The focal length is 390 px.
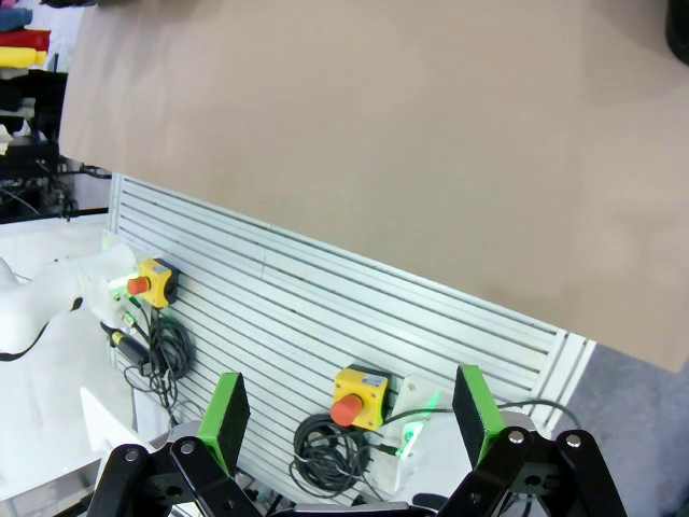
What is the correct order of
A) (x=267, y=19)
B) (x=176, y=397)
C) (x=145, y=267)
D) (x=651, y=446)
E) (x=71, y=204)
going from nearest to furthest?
(x=267, y=19)
(x=145, y=267)
(x=176, y=397)
(x=651, y=446)
(x=71, y=204)

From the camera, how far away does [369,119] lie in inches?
15.72

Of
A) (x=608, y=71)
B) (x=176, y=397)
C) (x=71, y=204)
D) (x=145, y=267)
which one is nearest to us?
(x=608, y=71)

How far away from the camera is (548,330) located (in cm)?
47.7

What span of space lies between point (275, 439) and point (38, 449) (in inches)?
71.17

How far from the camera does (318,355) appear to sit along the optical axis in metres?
0.651

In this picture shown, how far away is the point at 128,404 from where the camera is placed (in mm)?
2092

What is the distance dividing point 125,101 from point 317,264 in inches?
17.90

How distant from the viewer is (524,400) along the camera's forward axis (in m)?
0.502

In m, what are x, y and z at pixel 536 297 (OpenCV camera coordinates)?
(0.189, 0.032, 0.355)

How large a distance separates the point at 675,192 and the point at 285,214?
432 mm

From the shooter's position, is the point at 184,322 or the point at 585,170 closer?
the point at 585,170

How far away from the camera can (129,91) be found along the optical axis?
57.5 centimetres

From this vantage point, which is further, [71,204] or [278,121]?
[71,204]

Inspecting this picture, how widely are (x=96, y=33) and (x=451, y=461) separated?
3.330 ft

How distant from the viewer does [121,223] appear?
857 mm

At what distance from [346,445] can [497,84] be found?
58.5 cm

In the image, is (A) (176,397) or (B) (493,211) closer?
(B) (493,211)

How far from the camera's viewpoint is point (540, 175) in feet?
1.092

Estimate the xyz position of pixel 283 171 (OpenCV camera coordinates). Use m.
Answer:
(-0.073, -0.112, 0.459)

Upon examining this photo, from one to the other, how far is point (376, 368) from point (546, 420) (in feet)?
0.906

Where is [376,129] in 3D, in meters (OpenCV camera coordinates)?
(0.034, -0.143, 0.398)

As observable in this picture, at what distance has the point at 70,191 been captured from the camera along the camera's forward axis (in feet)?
7.923
